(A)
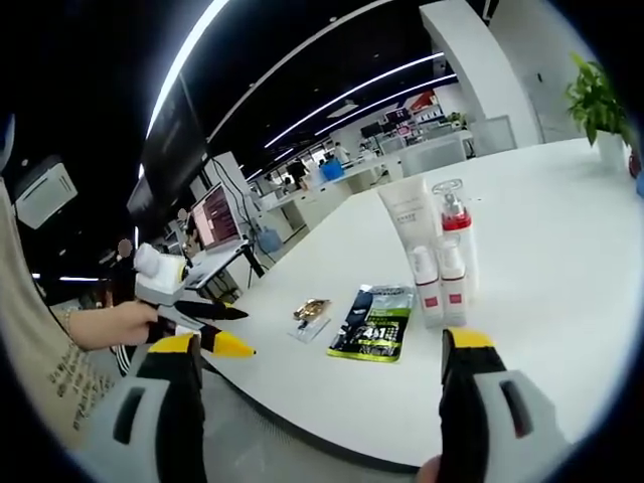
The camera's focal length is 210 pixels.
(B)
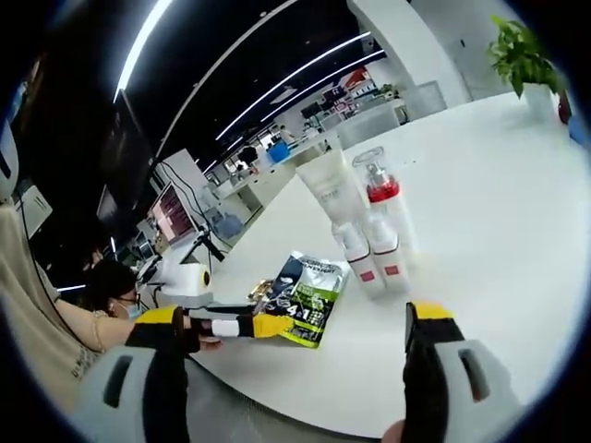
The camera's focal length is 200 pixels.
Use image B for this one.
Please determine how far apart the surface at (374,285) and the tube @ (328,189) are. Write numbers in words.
thirteen centimetres
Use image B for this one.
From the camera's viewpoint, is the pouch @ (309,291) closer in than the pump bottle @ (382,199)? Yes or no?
no
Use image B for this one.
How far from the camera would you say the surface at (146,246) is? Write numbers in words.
one hundred twenty-seven centimetres
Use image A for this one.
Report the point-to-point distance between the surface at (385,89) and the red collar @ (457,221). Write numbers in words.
five hundred eighty-five centimetres
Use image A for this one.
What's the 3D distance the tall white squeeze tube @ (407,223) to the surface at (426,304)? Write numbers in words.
ten centimetres
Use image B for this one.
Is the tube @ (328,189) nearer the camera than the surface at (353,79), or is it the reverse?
the tube @ (328,189)
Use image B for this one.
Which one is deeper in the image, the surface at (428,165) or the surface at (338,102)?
the surface at (338,102)
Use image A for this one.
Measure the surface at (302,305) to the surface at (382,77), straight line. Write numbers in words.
five hundred sixteen centimetres
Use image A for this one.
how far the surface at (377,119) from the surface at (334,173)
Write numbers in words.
three hundred nine centimetres
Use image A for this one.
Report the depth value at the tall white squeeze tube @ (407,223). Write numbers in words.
twenty-four centimetres
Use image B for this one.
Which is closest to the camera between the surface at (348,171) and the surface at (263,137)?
the surface at (348,171)
